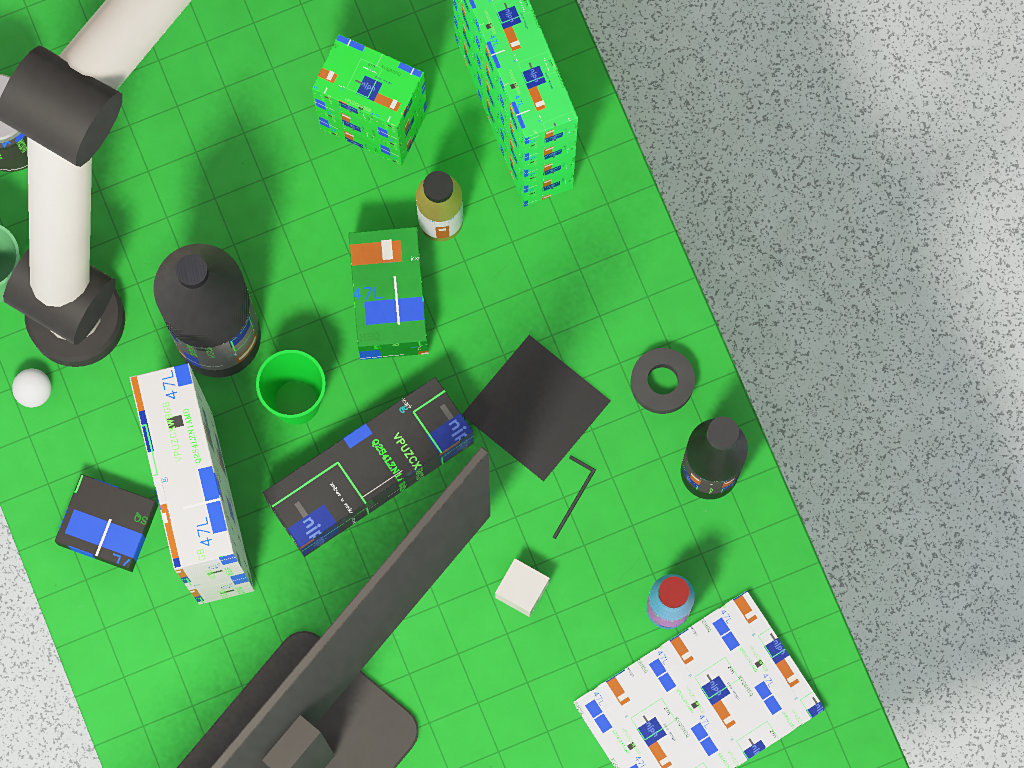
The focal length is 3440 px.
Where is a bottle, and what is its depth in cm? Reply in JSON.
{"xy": [439, 206], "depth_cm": 346.0}
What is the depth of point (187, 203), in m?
3.586
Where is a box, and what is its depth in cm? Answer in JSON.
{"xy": [520, 93], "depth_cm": 332.0}
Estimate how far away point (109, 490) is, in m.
3.498
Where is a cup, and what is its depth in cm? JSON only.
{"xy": [291, 386], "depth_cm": 354.6}
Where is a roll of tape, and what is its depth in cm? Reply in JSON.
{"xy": [667, 362], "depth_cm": 353.6}
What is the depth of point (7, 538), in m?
4.190
